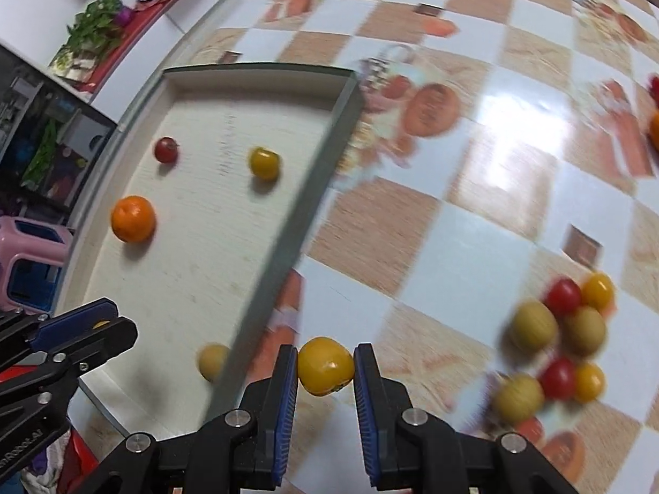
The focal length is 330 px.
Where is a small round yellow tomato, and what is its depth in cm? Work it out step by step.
Pixel: (324, 365)
Edges: (315, 337), (333, 391)
Span in pixels = √((333 - 315)² + (391 - 337)²) = 57 px
True span ≈ 2.2 cm
Distance from the camera = focal length × true span / span in pixels = 330 × 2.2 / 57 = 12.7 cm
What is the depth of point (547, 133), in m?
0.17
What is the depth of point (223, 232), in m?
0.22
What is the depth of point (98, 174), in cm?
122.9
